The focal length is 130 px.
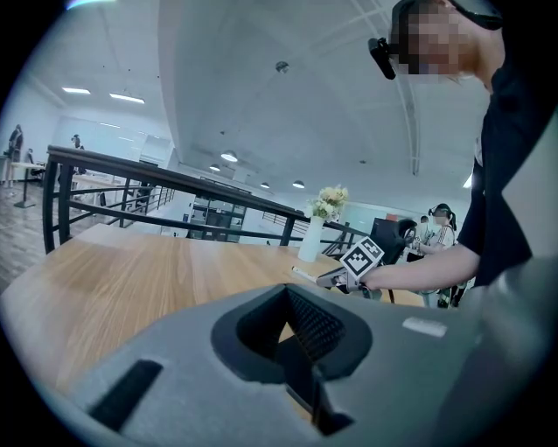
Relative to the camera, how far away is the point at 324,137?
3054mm

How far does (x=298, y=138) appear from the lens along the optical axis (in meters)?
3.362

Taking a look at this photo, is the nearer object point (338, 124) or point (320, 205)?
point (320, 205)

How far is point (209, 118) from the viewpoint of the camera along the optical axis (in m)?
2.960

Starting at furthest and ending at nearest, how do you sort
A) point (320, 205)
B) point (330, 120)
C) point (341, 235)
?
point (341, 235)
point (330, 120)
point (320, 205)

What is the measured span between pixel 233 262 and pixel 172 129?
3.512 metres

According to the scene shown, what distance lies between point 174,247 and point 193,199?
6.424 metres

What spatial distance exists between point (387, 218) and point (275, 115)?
3.231 metres

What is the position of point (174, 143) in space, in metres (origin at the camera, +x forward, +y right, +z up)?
(2.923, -3.077, 2.307)

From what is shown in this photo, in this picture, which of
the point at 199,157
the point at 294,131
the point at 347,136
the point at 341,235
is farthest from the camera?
the point at 199,157

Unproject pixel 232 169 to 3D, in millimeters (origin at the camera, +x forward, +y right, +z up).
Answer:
(5703, -2187, 2519)

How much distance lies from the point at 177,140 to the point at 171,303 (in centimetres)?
429.8

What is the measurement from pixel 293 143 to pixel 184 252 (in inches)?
164.53

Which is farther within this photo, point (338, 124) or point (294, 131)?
point (294, 131)

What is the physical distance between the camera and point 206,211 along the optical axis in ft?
20.299

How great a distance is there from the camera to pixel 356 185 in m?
4.842

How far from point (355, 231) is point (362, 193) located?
3.923 meters

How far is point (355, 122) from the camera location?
2229 millimetres

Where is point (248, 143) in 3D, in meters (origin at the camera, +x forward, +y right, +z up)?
(4.017, -1.040, 2.736)

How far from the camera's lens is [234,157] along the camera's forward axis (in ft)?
11.722

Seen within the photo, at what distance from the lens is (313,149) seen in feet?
12.002

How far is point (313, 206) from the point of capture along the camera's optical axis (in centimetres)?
63.2

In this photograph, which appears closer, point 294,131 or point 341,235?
point 294,131
